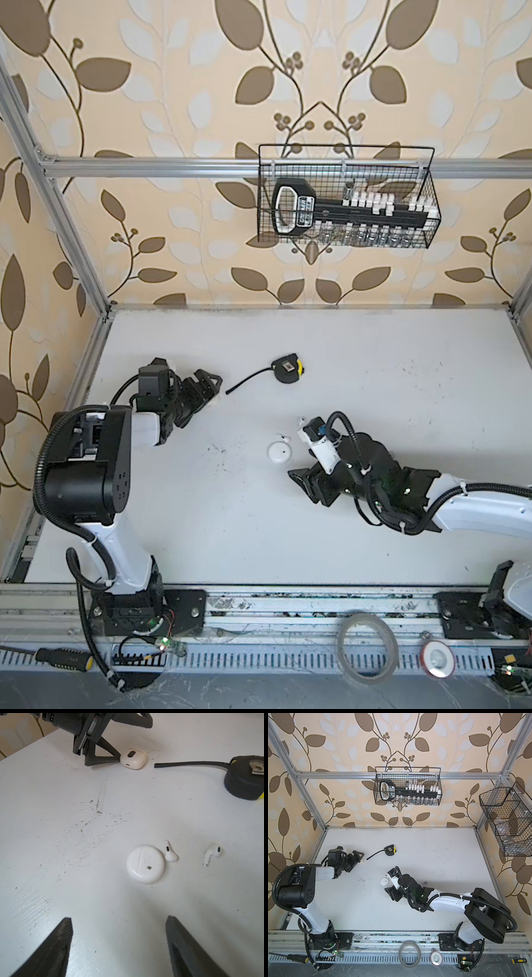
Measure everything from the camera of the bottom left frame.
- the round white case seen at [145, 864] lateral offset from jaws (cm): right 3.5
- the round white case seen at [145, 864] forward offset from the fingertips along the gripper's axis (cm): 9.6
